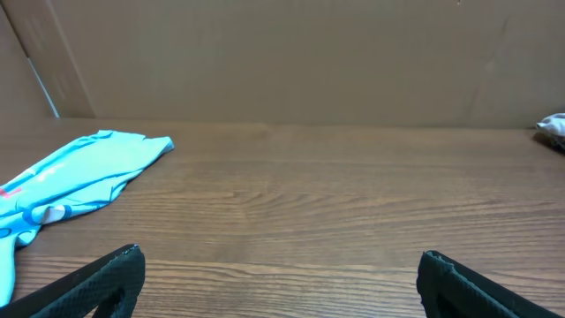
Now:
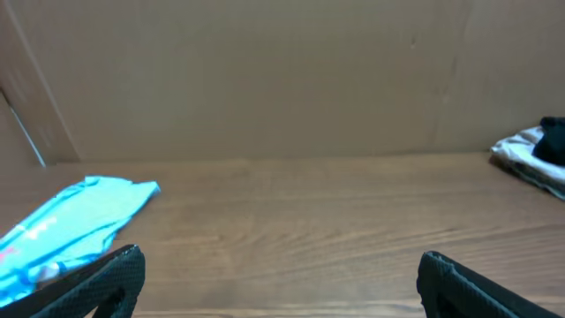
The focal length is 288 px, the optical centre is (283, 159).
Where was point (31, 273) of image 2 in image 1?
[36, 212]
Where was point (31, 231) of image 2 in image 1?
[40, 175]
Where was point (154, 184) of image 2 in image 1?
[167, 139]
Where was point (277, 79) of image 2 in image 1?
[303, 35]
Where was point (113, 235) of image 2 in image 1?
[123, 185]
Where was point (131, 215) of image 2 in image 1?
[143, 168]
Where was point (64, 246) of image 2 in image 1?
[72, 190]
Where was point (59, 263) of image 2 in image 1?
[66, 206]
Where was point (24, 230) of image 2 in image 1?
[33, 173]
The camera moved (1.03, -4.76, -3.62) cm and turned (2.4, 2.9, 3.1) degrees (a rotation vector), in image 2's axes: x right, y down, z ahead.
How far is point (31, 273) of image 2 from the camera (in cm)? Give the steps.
Match in image 1: (36, 212)
Lens distortion: small
Without the rotation = (36, 212) rotated by (-2.4, -2.9, -3.1) degrees = (11, 242)
Shift in y = 242 − 273 = -31 px
Pixels from centre = 242 − 159 = 83 px
Depth = (focal length × move down − pixels from centre × move ahead) ÷ shift = (288 × (-4.76) − 83 × (-3.62)) ÷ (-31) = (-1370.88 − (-300.46)) ÷ (-31) = -1070.42 ÷ (-31) = 34.5 cm
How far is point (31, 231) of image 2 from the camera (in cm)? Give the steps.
Match in image 1: (40, 175)
Lens distortion: small
Without the rotation = (40, 175) rotated by (-2.4, -2.9, -3.1) degrees = (14, 202)
Shift in y = 202 − 231 = -29 px
Pixels from centre = 202 − 159 = 43 px
Depth = (focal length × move down − pixels from centre × move ahead) ÷ shift = (288 × (-4.76) − 43 × (-3.62)) ÷ (-29) = (-1370.88 − (-155.66)) ÷ (-29) = -1215.22 ÷ (-29) = 41.9 cm
